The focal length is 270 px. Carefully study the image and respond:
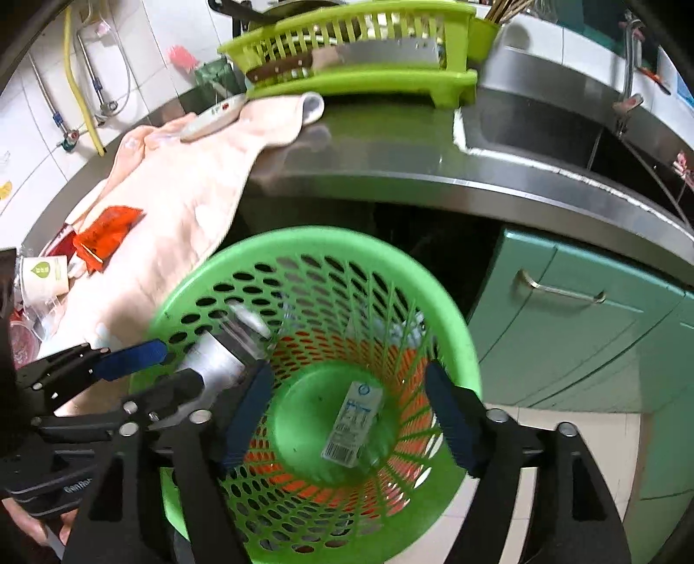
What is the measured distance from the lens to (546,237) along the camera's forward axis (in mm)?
204

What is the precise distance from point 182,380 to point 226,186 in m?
0.226

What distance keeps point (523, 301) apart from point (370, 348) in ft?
0.666

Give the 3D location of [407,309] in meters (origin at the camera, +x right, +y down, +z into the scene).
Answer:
(0.048, 0.011, 0.208)

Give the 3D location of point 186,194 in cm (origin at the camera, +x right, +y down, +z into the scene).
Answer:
(-18.6, -11.8, 25.6)

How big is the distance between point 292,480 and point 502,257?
1.166 feet

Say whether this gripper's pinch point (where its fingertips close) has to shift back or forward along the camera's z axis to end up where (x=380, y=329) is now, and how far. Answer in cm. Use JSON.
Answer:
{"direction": "forward", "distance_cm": 13.9}

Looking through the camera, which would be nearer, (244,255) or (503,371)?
(244,255)

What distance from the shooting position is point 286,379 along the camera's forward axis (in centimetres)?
35.8

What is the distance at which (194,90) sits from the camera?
1.479 feet

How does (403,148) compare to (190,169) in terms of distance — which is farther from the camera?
(190,169)

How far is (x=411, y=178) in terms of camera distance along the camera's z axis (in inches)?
8.20

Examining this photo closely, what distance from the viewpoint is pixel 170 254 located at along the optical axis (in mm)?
231

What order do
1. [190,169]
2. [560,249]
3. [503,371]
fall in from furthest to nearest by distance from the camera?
1. [503,371]
2. [190,169]
3. [560,249]

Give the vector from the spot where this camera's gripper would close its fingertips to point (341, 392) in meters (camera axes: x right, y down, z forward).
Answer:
(-0.007, 0.094, 0.213)

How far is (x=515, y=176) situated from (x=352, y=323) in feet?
0.756

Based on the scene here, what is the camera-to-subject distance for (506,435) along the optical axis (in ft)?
0.204

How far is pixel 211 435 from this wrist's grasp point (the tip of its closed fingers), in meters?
0.076

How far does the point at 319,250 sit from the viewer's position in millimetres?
231

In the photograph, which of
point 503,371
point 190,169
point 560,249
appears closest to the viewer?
point 560,249

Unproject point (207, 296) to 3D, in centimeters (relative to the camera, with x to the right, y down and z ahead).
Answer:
(-13.6, 0.1, 24.0)

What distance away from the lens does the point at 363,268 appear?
0.723 feet

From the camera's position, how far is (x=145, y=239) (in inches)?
8.83

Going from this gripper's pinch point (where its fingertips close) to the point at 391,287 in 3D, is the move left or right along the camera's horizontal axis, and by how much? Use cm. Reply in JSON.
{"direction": "right", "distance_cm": 3.5}

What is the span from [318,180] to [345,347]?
209mm

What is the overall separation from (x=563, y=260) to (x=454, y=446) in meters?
0.247
